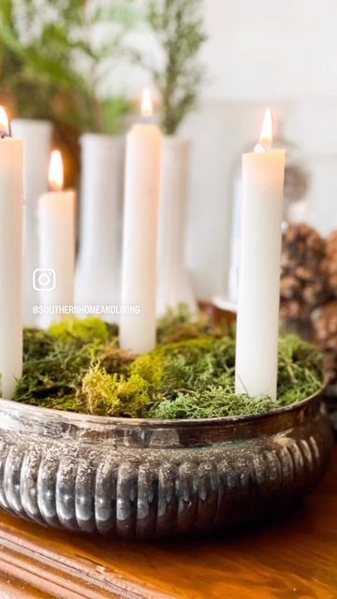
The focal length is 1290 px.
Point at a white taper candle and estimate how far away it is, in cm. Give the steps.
Position in the image: (260, 269)
Edges: (255, 395), (266, 117)
Size in pixels = √((266 - 255)² + (395 - 117)²) = 278 px
Real size ≈ 14.7 cm
Depth = focal length · real size / size in pixels = 1290 · 14.7 / 278 = 68.2 cm
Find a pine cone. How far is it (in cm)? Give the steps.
Position in the image: (302, 272)
Edges: (300, 320), (304, 225)
Size in pixels = √((304 - 300)² + (320 - 225)²) = 95 px
Real size ≈ 6.3 cm
Depth = focal length · real size / size in pixels = 1290 · 6.3 / 95 = 85.5 cm
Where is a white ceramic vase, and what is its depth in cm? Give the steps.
Position in the image: (32, 196)
Edges: (30, 325), (34, 121)
Size in pixels = √((34 - 30)² + (325 - 121)²) = 204 px
Real size ≈ 16.2 cm
Depth = focal length · real size / size in pixels = 1290 · 16.2 / 204 = 102.4 cm
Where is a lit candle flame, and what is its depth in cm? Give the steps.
Position in the image: (267, 130)
Edges: (265, 149), (268, 109)
Size in pixels = √((268 - 265)² + (149 - 109)²) = 40 px
Real size ≈ 2.1 cm
Depth = focal length · real size / size in pixels = 1290 · 2.1 / 40 = 67.7 cm
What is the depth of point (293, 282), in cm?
84.7
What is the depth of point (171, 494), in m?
0.64
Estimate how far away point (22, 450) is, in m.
0.65
